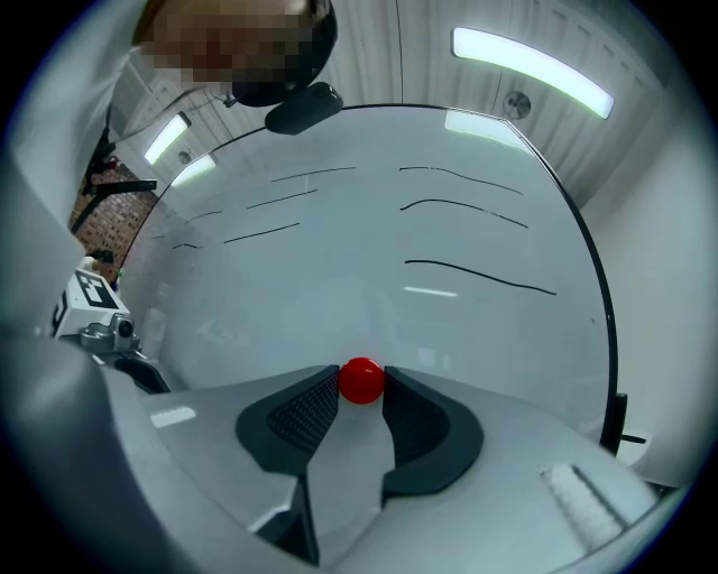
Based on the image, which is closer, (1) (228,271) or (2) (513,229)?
(2) (513,229)

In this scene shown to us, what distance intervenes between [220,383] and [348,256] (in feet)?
0.49

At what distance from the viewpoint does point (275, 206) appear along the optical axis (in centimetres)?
16.6

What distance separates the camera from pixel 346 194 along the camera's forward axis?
15.6cm

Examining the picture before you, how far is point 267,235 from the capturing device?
151mm

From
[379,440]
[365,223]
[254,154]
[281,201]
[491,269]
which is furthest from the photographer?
[254,154]

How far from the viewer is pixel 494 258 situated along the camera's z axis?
0.11m

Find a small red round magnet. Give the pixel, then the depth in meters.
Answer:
(362,381), 0.098 meters

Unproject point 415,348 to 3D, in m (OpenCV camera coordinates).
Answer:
(0.033, 0.039, 0.098)

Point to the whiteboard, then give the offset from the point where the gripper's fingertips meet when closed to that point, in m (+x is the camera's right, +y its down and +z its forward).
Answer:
[449,318], offset (0.063, -0.031, -0.005)

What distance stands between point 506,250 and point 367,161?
0.17 metres

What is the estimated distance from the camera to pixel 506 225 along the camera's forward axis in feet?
0.39

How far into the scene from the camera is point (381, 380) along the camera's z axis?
0.10 m

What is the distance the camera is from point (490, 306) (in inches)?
3.91

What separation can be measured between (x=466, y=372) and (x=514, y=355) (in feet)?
0.12

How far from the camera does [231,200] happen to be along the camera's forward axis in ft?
0.64

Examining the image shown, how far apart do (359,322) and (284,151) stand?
29.5 cm

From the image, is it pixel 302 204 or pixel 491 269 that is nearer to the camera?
pixel 491 269

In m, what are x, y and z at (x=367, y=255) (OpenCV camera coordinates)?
(0.004, -0.022, 0.127)
